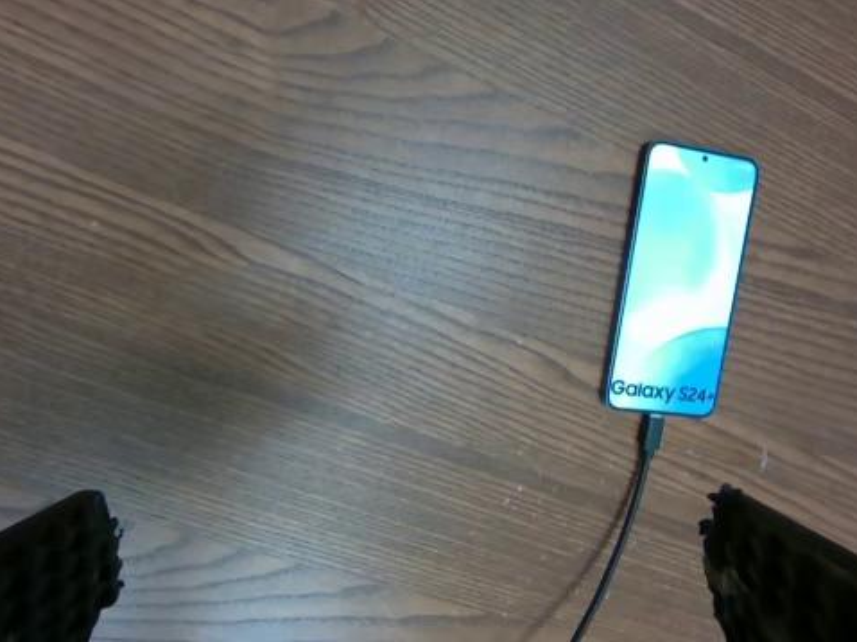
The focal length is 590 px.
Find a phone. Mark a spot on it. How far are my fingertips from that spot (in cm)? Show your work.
Where the fingertips would meet: at (389, 526), depth ≈ 9.5 cm
Phone: at (700, 182), depth ≈ 33.6 cm
Ahead = object depth - fingertip depth = 33.6 - 9.5 = 24.1 cm
Right of the fingertips ≈ 17.8 cm
Down from the fingertips ≈ -11.4 cm
Total distance = √(ahead² + right² + down²) = √(24.1² + 17.8² + (-11.4)²) = 32.1 cm
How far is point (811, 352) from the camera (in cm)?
37.7
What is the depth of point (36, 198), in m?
0.278
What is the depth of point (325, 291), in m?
0.310
